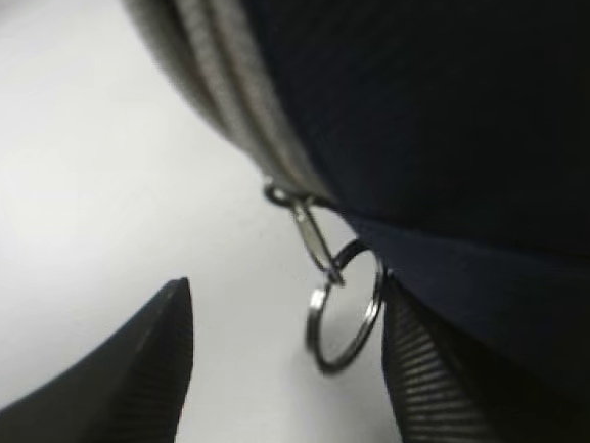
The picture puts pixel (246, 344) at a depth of 18 cm.
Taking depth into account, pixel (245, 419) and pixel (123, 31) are 25 cm apart.
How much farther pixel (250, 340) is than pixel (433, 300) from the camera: 9 cm.
